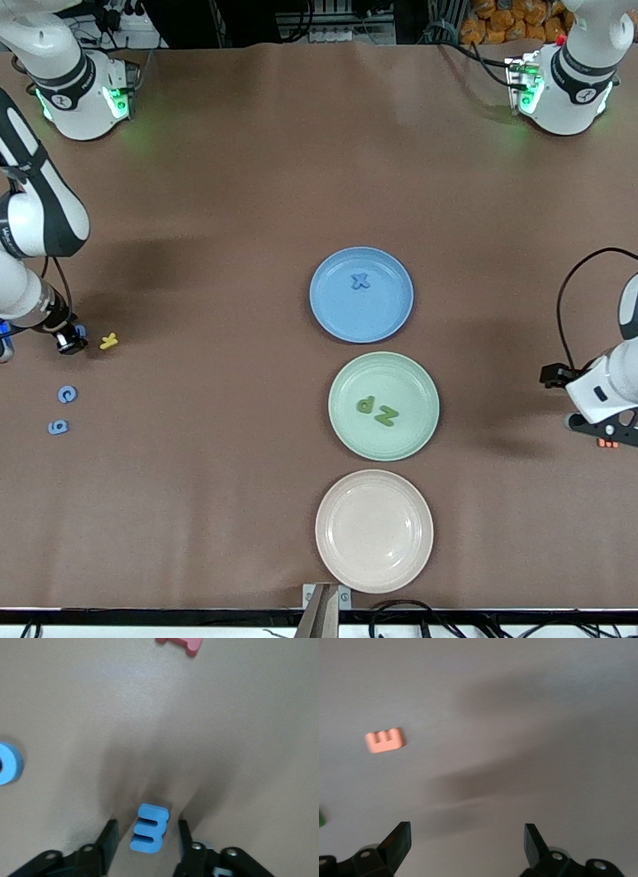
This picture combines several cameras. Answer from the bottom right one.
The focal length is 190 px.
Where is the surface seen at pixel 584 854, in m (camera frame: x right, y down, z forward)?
(0.128, 0.116, 0.234)

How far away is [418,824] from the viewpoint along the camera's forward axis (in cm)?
22.0

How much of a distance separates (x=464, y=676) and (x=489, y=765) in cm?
9.2

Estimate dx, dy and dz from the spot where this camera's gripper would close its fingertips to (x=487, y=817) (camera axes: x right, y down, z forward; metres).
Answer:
(0.018, 0.004, 0.055)

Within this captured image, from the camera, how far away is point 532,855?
126 mm

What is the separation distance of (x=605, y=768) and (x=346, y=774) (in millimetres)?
278

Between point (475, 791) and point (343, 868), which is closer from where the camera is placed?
point (343, 868)

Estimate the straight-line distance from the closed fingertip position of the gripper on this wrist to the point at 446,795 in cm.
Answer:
5.9

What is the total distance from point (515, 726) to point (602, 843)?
178mm

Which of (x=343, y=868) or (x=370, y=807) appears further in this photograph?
(x=370, y=807)

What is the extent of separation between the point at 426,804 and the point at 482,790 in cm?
6.3

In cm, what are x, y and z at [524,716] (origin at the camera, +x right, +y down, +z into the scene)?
(4.4, -4.3, 19.3)

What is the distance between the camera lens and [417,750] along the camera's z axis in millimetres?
199

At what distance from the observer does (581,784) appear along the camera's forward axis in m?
0.212

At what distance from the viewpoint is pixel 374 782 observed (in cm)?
20.7

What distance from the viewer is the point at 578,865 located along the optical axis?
10.5 cm

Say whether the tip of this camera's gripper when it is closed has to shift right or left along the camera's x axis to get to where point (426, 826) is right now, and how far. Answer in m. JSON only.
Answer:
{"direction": "left", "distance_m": 0.051}

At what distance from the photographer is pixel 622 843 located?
23.1 cm

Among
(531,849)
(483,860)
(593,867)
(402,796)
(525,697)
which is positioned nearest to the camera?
(593,867)

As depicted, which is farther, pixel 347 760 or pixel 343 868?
pixel 347 760

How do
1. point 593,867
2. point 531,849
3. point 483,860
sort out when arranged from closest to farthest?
1. point 593,867
2. point 531,849
3. point 483,860

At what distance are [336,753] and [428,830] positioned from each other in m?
0.128

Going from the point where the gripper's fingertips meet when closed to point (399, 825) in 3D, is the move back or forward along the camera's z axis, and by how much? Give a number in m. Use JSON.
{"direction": "back", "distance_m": 0.024}

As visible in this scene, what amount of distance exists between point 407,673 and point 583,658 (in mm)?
167

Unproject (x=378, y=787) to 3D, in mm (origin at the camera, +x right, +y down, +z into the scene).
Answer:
(-110, 30, 208)

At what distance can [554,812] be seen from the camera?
0.219 m

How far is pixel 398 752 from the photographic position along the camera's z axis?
19.9 centimetres
